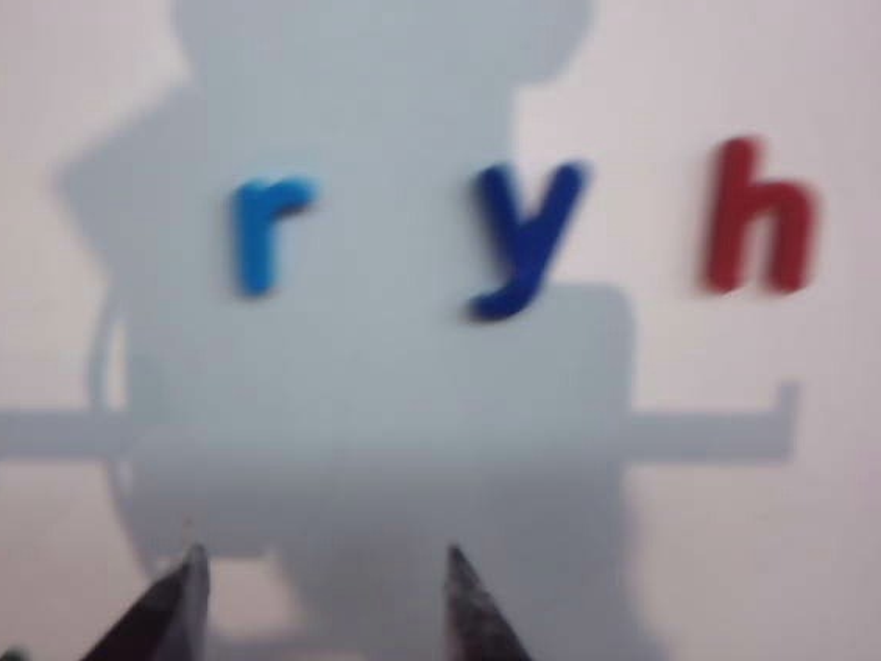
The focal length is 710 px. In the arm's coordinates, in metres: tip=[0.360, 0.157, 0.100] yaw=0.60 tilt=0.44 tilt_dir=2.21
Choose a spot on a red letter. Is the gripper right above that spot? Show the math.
Red letter: pixel (744, 200)
Spot straight below the gripper: (362, 415)
Offset right in the picture ≈ 0.081 m
Offset up in the picture ≈ 0.050 m
Picture right, in the arm's axes = (cos(yaw), sin(yaw)) = (cos(0.60), sin(0.60)) = (0.825, 0.565)
Picture up, in the arm's axes = (-sin(yaw), cos(yaw)) = (-0.565, 0.825)
Move = offset right · picture right + offset up · picture up = 0.081 · (0.825, 0.565) + 0.050 · (-0.565, 0.825) = (0.039, 0.087) m
Target = tip + move = (0.360, 0.157) + (0.039, 0.087) = (0.399, 0.244) m
Length of the move = √(0.039² + 0.087²) = 0.095 m
Lined up (within 0.02 m)? 0.095 ≥ 0.02, so no
